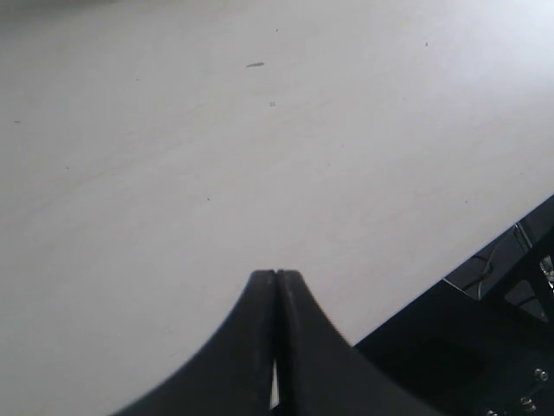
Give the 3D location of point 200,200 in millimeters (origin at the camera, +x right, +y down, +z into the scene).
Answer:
(-53, 8, 302)

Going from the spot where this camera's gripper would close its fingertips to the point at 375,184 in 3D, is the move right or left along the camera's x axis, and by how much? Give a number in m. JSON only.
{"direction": "right", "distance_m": 0.077}

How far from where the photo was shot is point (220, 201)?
305 millimetres

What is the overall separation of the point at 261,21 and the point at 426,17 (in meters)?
0.15

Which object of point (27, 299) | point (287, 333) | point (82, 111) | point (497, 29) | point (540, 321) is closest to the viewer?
point (287, 333)

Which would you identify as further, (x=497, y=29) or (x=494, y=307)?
(x=494, y=307)

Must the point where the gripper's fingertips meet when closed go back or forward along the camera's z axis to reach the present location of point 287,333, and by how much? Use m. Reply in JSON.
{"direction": "back", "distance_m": 0.034}

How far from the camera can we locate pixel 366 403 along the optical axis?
0.06m

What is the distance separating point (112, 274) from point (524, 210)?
1.096ft

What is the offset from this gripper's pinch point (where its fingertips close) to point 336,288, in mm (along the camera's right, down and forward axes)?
(44, 42, 199)

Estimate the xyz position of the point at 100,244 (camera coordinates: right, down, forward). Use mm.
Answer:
(-115, 37, 282)

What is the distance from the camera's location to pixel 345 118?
0.34 metres

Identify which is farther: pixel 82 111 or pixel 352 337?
pixel 352 337

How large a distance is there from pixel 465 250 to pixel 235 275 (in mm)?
190

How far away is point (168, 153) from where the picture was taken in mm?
301

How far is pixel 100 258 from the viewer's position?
281 millimetres

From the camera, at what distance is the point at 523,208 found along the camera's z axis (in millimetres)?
369

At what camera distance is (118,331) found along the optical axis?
0.28 metres

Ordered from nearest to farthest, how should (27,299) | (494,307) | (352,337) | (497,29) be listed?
(27,299) → (352,337) → (497,29) → (494,307)

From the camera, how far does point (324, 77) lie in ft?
1.11

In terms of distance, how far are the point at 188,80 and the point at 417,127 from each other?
0.617ft

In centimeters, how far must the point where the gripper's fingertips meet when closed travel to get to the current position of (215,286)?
18.6

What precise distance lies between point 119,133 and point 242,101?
9.1 centimetres

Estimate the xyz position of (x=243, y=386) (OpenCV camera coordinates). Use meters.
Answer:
(-0.005, 0.030, 0.065)

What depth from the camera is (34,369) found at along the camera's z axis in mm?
264

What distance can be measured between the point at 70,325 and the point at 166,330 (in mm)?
59

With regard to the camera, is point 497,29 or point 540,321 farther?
point 540,321
